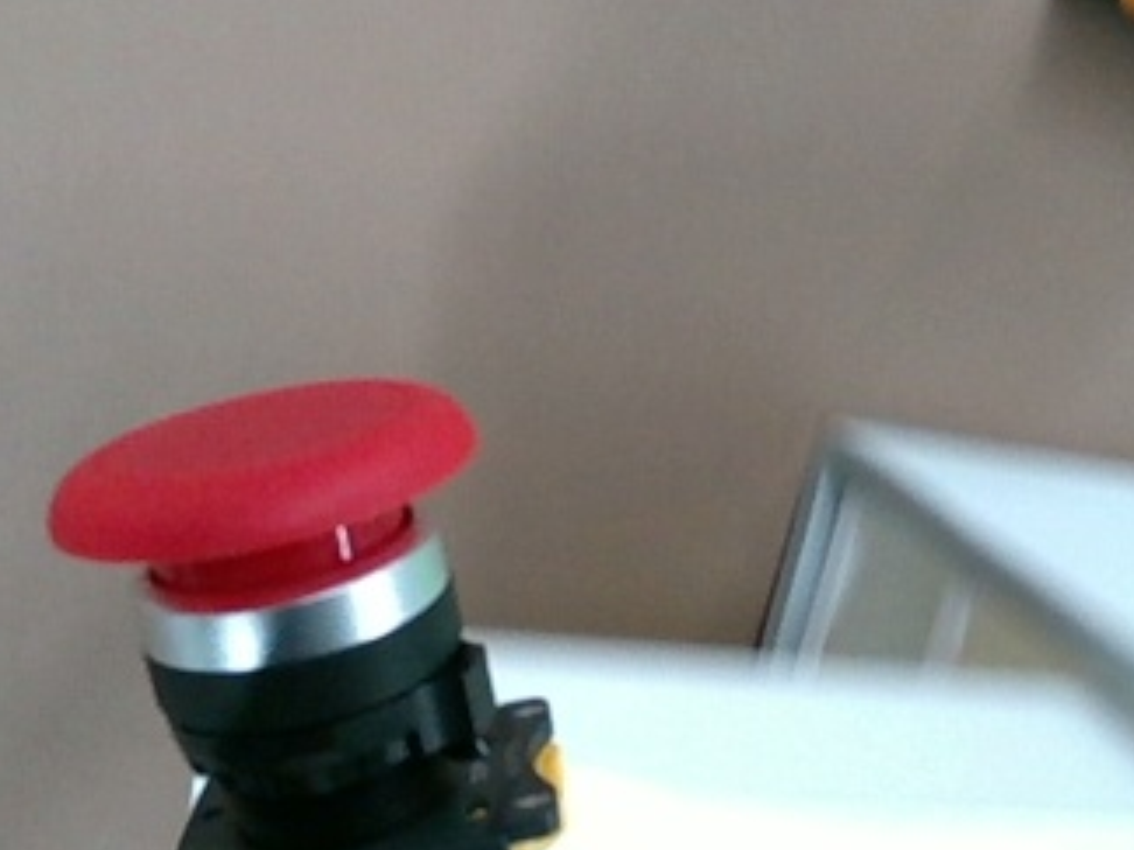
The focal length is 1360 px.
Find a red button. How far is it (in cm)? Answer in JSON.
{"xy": [267, 491], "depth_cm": 11.6}
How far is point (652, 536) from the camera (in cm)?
41.8
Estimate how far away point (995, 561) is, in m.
0.320
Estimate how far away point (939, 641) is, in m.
0.346
